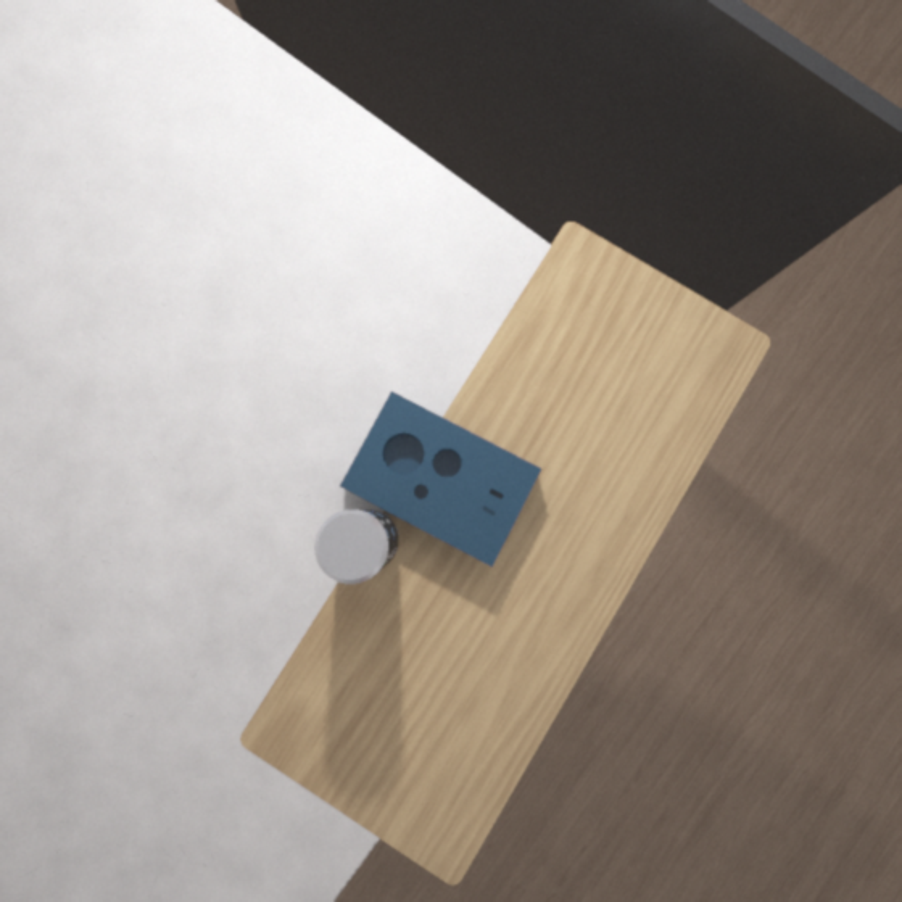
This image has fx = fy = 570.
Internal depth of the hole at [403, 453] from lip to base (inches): 0.7
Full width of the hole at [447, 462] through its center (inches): 1.2
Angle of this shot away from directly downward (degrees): 6
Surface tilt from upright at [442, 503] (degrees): 90
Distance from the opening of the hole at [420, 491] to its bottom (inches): 0.5
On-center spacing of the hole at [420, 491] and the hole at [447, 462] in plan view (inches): 1.6
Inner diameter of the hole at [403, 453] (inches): 1.7
